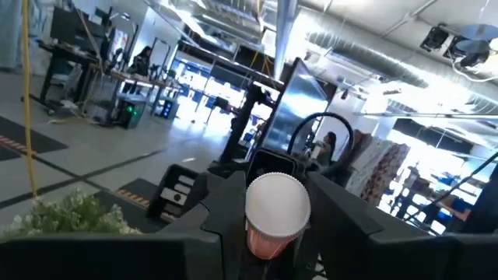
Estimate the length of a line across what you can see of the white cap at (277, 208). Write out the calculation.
Actual span: about 2.4 cm
Edges: (277, 173), (277, 236)
Span in pixels = 236 - 173 = 63 px
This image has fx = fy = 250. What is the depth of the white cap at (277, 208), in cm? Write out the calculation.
Distance from the camera = focal length * actual span / span in pixels = 250 * 2.4 / 63 = 9.5 cm
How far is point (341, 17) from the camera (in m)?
3.453
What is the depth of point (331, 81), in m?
5.061
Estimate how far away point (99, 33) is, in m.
3.559
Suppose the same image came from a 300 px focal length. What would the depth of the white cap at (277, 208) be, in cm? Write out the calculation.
Distance from the camera = focal length * actual span / span in pixels = 300 * 2.4 / 63 = 11.4 cm
